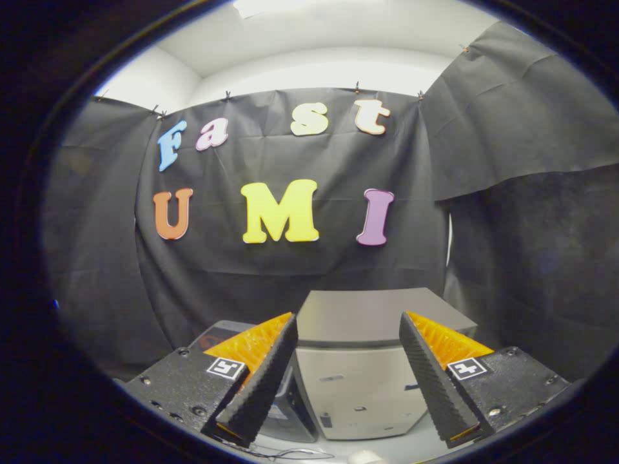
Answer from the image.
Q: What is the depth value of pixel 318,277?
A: About 95.5 centimetres
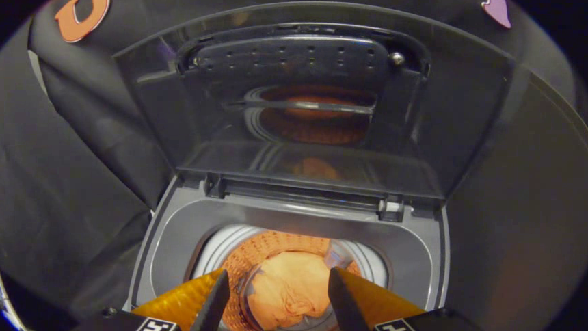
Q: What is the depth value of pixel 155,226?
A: About 24.4 centimetres
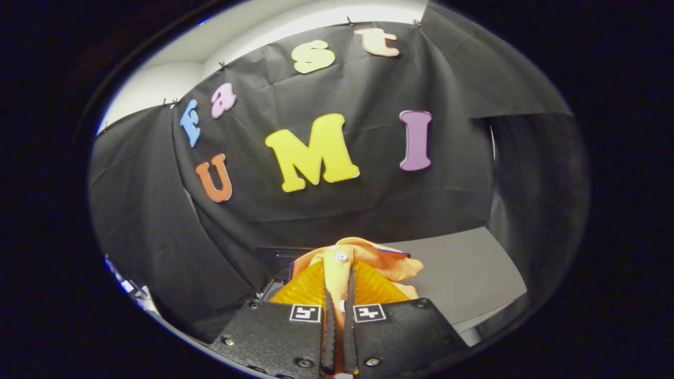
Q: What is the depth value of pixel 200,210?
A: About 93.4 centimetres
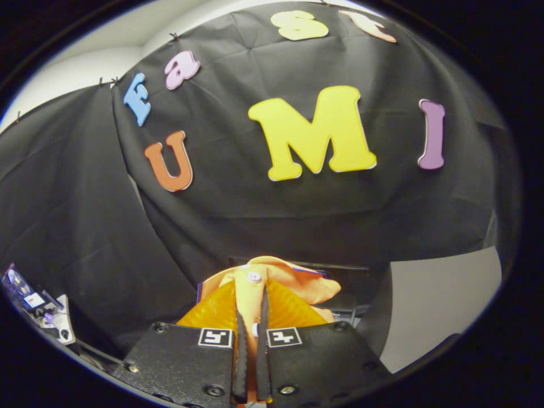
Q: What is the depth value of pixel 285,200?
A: About 67.6 centimetres
